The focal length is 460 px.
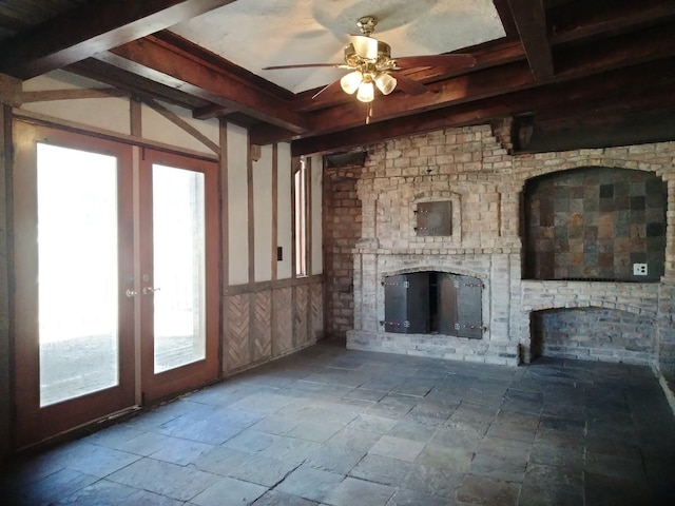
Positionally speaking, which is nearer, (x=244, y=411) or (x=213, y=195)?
(x=244, y=411)

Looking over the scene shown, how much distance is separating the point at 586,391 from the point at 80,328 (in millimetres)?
4497

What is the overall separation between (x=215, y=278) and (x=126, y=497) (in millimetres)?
2416

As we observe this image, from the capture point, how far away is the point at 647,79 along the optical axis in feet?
13.5

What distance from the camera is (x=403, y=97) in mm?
4352

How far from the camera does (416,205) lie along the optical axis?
19.5ft

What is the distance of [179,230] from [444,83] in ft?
9.25

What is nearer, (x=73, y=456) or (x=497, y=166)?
(x=73, y=456)

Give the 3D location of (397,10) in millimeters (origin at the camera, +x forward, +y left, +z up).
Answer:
(2943, -385, 1570)

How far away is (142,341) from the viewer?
3.92 metres

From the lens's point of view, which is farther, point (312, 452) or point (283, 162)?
point (283, 162)

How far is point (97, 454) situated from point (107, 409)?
1.93ft

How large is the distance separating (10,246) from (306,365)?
328 centimetres

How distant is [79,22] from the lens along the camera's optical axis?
8.23 feet

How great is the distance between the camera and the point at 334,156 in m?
6.57

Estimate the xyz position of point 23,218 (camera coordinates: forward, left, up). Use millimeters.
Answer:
(3100, 2133, 233)

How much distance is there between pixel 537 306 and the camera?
5332 millimetres

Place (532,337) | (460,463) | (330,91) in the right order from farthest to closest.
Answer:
(532,337)
(330,91)
(460,463)

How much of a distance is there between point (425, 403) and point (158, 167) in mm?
3196

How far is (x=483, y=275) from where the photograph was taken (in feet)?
18.3

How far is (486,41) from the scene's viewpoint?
3.46 m

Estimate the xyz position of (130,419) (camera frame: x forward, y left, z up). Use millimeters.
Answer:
(3713, 1688, -1353)

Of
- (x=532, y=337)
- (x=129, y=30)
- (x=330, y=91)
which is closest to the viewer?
(x=129, y=30)
